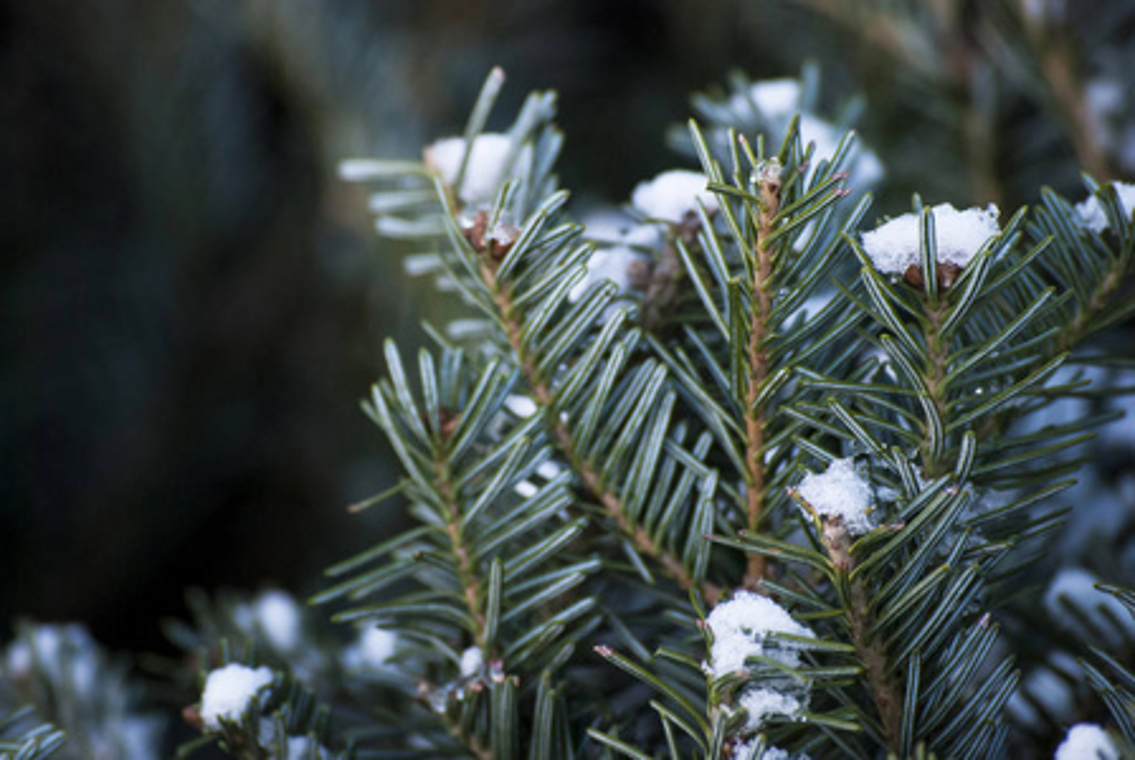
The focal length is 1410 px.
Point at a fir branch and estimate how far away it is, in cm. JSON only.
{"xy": [758, 366], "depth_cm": 27.6}
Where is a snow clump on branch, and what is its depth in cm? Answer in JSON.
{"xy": [948, 239], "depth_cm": 26.6}
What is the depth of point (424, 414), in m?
0.30
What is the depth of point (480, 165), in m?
0.33
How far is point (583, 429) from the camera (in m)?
0.29
